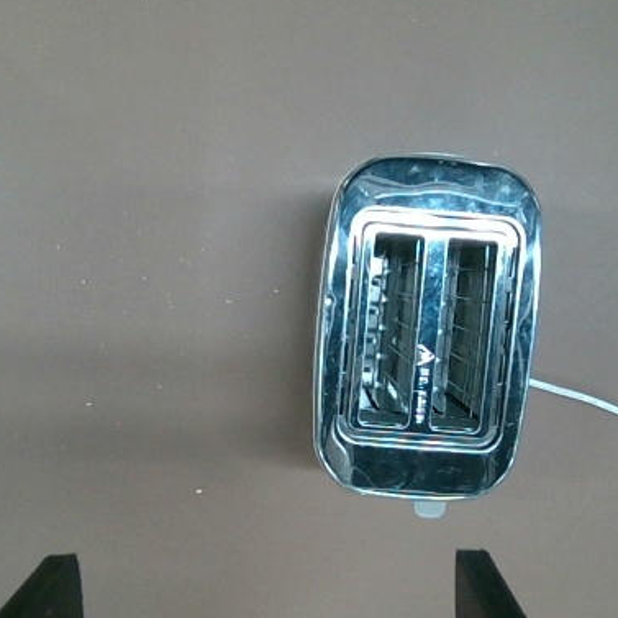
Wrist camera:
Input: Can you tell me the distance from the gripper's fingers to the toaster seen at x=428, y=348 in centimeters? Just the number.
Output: 30.6
